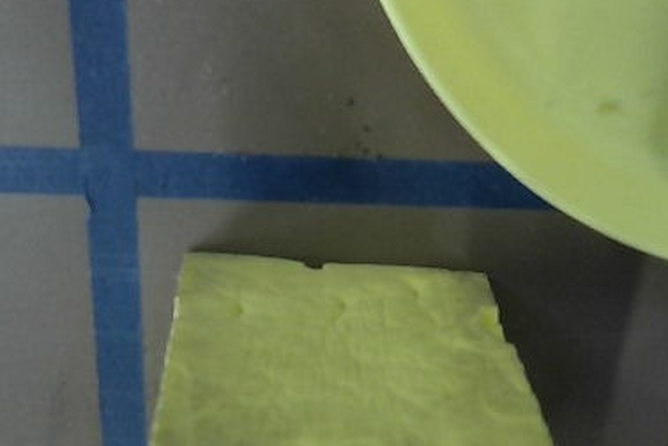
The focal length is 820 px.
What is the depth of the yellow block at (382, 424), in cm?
12.5
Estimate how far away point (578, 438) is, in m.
0.188
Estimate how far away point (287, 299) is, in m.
0.153
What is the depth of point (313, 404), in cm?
12.7
